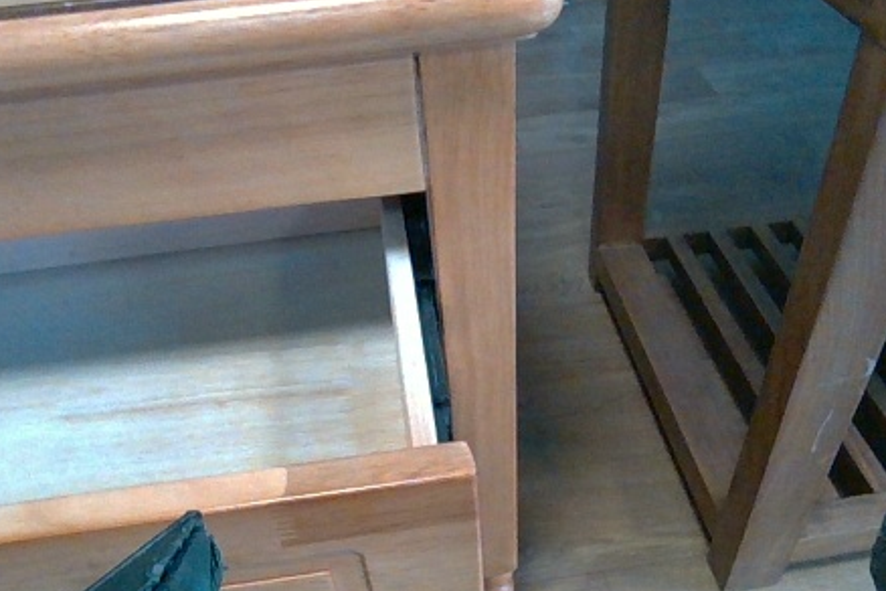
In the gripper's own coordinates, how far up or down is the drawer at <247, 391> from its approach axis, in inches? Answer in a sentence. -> The gripper should go 6.1 inches down.
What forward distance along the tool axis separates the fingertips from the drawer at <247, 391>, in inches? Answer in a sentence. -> It's 10.6 inches.
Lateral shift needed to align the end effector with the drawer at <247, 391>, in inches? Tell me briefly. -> 4.7 inches to the left or so.
